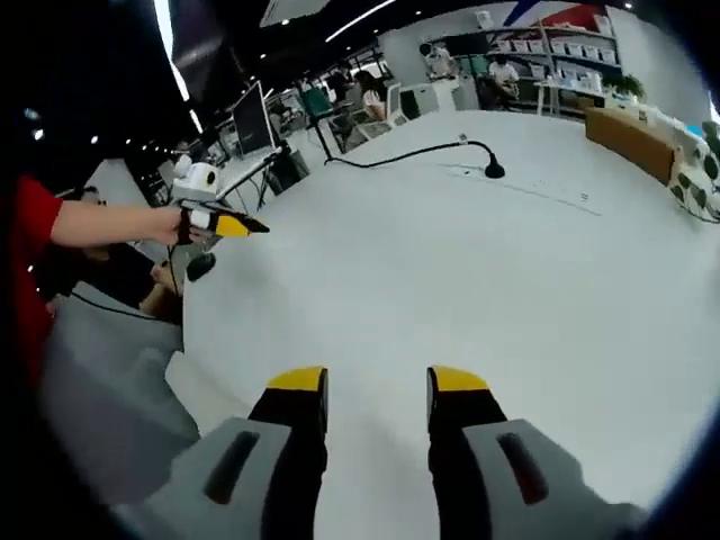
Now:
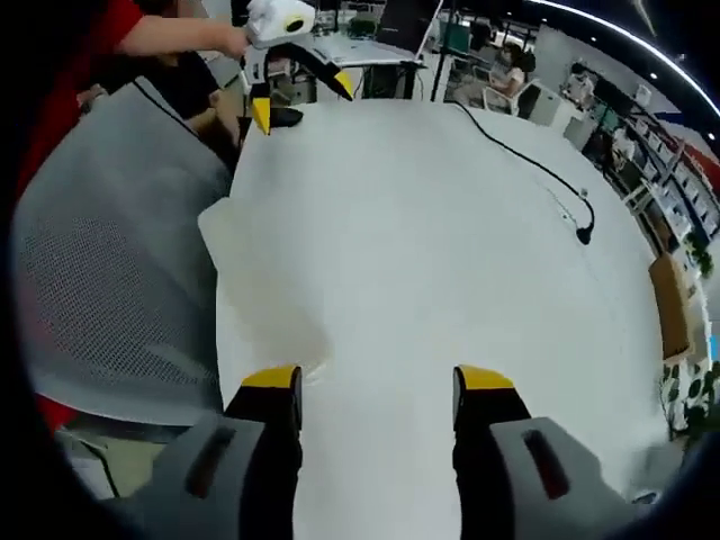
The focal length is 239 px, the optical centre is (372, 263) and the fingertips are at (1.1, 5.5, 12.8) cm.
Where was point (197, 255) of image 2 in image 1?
[179, 409]
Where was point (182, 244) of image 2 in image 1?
[171, 405]
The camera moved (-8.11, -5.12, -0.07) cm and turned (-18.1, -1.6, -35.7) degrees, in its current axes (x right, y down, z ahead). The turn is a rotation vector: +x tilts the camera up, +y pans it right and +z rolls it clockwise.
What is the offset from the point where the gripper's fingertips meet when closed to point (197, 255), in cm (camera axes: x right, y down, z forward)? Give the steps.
Same point in image 1: (179, 409)
Lens distortion: too large to triangulate
Depth ≈ 23.8 cm
Right of the camera ≈ -21.7 cm
Down from the camera ≈ -0.9 cm
Offset = (right, down, depth) - fingertips = (-21.7, -0.9, 23.8) - (1.1, 5.5, 12.8) = (-22.8, -6.4, 11.0) cm
Between the fingers? no
